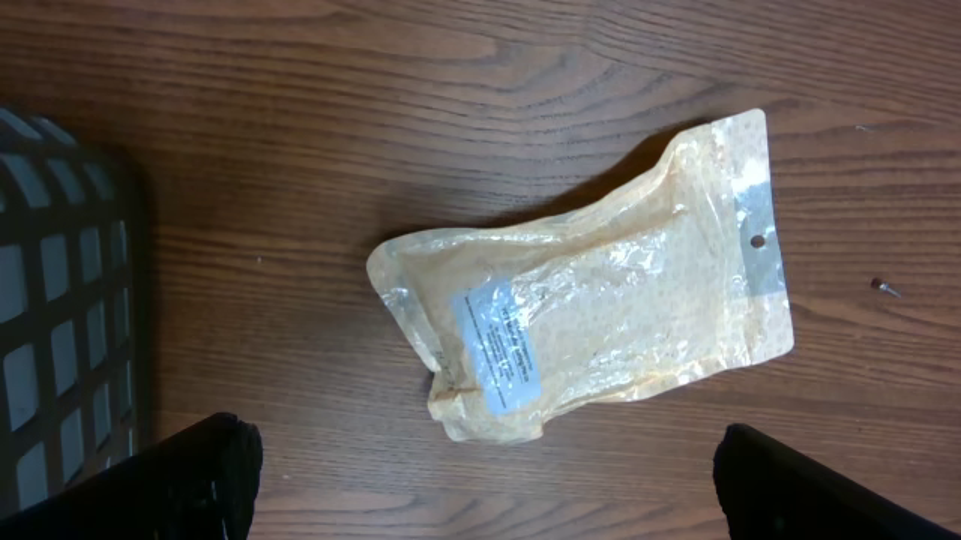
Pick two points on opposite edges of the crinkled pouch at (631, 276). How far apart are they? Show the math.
True span ≈ 22.1 cm
Edges: (416, 350), (773, 229)
Apparent span = √((773 − 416)² + (350 − 229)²) = 377 px
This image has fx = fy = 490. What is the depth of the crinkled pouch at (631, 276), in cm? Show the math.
Distance = focal length × true span ÷ apparent span = 490 × 22.1 ÷ 377 = 28.7 cm
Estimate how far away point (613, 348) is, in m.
0.283
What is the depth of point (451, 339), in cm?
26.4
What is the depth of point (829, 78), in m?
0.290
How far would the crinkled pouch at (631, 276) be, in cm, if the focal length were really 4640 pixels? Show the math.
Distance = focal length × true span ÷ apparent span = 4640 × 22.1 ÷ 377 = 272.0 cm
